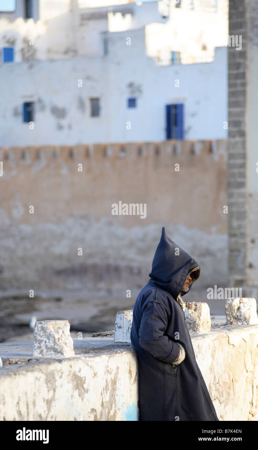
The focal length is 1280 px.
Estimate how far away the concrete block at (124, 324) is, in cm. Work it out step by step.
Opposite edges: (124, 310), (122, 343)
Real size ≈ 18.2 cm
Apparent size = √((124 - 122)² + (343 - 310)²) = 33 px
Depth = focal length · real size / apparent size = 1280 · 18.2 / 33 = 705.9 cm
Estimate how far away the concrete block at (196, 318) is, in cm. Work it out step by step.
Opposite edges: (197, 302), (197, 334)
Real size ≈ 20.1 cm
Apparent size = 334 - 302 = 32 px
Depth = focal length · real size / apparent size = 1280 · 20.1 / 32 = 804.0 cm
